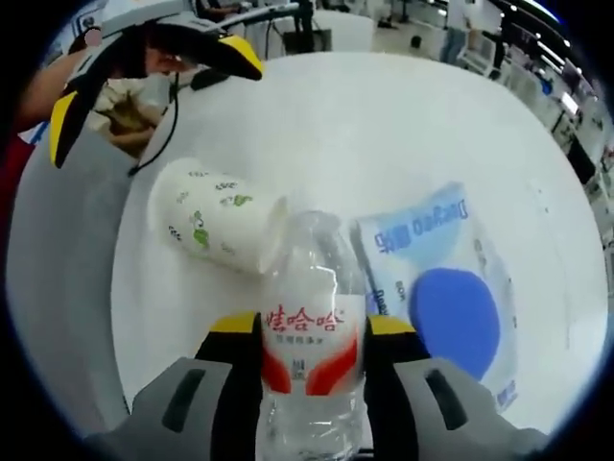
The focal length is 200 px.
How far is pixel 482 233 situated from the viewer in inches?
5.07

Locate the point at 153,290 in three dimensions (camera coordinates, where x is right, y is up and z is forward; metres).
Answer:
(-0.143, -0.058, 0.138)

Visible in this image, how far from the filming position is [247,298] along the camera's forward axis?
0.135 m

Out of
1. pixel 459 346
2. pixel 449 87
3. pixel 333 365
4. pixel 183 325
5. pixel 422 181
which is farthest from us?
pixel 449 87

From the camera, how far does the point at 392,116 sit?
0.219 metres

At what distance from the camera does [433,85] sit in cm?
27.7

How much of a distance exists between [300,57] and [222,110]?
0.263m

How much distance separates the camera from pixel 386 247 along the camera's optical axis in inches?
5.32

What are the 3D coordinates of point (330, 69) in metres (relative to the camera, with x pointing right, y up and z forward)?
(0.037, 0.297, 0.300)

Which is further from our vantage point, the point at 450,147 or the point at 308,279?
the point at 450,147

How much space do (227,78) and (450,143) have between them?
0.432m

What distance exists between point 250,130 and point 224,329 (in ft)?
0.717

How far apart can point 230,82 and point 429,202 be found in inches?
16.14

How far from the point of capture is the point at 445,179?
171mm

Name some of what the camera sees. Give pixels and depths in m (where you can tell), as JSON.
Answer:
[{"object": "flat blue packet", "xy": [446, 298], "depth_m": 0.114}, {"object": "white table", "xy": [384, 125], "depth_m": 0.211}, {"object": "white paper cup", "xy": [217, 227], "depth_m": 0.109}, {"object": "clear plastic bottle", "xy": [305, 289]}]

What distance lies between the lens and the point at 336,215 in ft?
0.524

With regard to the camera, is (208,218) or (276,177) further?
(276,177)

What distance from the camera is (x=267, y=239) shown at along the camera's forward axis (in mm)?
106
